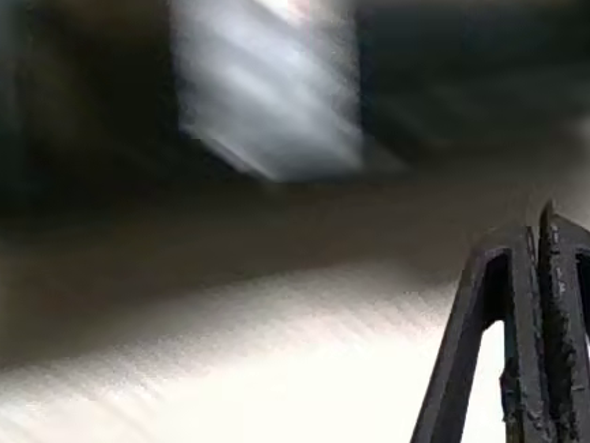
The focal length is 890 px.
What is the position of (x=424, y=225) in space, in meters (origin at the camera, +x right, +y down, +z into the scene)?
(0.042, 0.001, 0.287)

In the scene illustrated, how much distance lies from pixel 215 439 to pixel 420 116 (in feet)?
0.387

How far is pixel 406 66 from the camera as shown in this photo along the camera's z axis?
0.285 m

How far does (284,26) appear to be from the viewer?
29.1 centimetres

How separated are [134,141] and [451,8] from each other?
4.23 inches

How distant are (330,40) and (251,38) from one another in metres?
0.025

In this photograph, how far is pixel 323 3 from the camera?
291 millimetres

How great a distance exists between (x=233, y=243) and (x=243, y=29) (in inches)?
2.65

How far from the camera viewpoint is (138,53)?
29.6 centimetres

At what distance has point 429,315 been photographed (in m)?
0.279

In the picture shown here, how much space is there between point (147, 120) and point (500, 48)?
0.113m

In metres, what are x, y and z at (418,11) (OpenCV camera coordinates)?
(0.040, -0.067, 0.288)

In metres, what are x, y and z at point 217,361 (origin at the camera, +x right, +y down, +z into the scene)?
(-0.023, 0.044, 0.283)

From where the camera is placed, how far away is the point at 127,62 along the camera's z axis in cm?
29.5

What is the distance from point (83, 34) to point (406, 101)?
0.102 metres

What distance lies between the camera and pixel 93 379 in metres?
0.285

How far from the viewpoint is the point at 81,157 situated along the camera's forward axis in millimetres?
290

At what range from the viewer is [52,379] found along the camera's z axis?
28.7 centimetres
